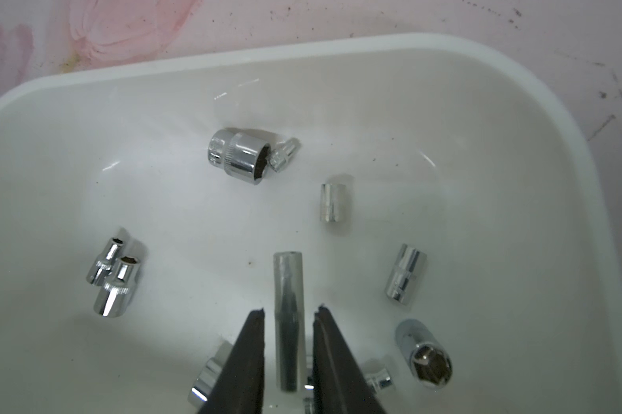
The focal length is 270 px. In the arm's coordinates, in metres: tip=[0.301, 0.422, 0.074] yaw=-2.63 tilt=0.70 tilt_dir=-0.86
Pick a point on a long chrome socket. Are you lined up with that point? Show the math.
Long chrome socket: pixel (287, 280)
Spot straight below the gripper: (287, 324)
Gap right in the image: about 0.002 m
Gap up in the image: about 0.016 m
Image right, in the arm's axes = (cos(yaw), sin(yaw)) = (cos(-2.63), sin(-2.63)) = (-0.872, -0.490)
Image up, in the arm's axes = (-sin(yaw), cos(yaw)) = (0.490, -0.872)
Move = gap right * image right + gap up * image up = 0.002 * (-0.872, -0.490) + 0.016 * (0.490, -0.872) = (0.006, -0.015) m
New position = tip + move = (0.301, 0.422) + (0.006, -0.015) = (0.307, 0.407) m
Length of the move = sqrt(0.006^2 + (-0.015)^2) = 0.016 m
Lined up (within 0.02 m)? 0.016 < 0.02, so yes
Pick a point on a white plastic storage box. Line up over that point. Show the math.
White plastic storage box: pixel (279, 49)
Spot straight below the gripper: (287, 324)
Gap right in the image: about -0.001 m
Gap up in the image: about 0.091 m
Image right, in the arm's axes = (cos(yaw), sin(yaw)) = (cos(-2.63), sin(-2.63)) = (-0.872, -0.490)
Image up, in the arm's axes = (-sin(yaw), cos(yaw)) = (0.490, -0.872)
Move = gap right * image right + gap up * image up = -0.001 * (-0.872, -0.490) + 0.091 * (0.490, -0.872) = (0.045, -0.079) m
New position = tip + move = (0.301, 0.422) + (0.045, -0.079) = (0.346, 0.343) m
Length of the move = sqrt(0.045^2 + (-0.079)^2) = 0.091 m
Lined up to begin with (within 0.02 m)? 0.091 >= 0.02, so no
